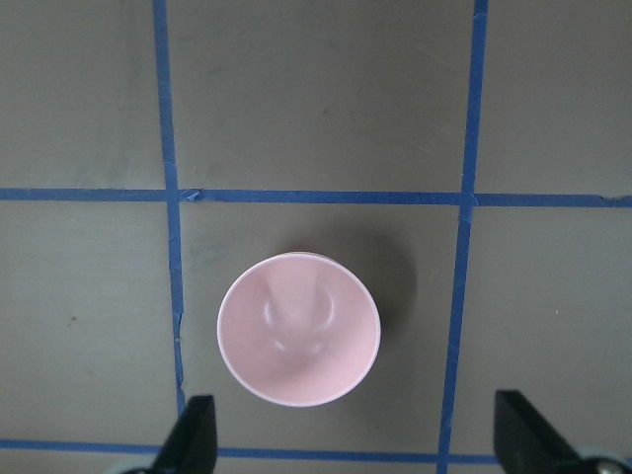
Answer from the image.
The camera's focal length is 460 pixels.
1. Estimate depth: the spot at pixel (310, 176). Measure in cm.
around 35.8 cm
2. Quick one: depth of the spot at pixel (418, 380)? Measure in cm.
around 39.6 cm
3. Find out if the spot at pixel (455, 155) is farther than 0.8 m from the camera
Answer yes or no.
no
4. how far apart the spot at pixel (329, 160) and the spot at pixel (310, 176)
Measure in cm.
around 1.9 cm
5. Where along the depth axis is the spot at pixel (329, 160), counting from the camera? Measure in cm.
around 35.5 cm
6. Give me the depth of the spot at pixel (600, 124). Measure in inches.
around 13.5 in
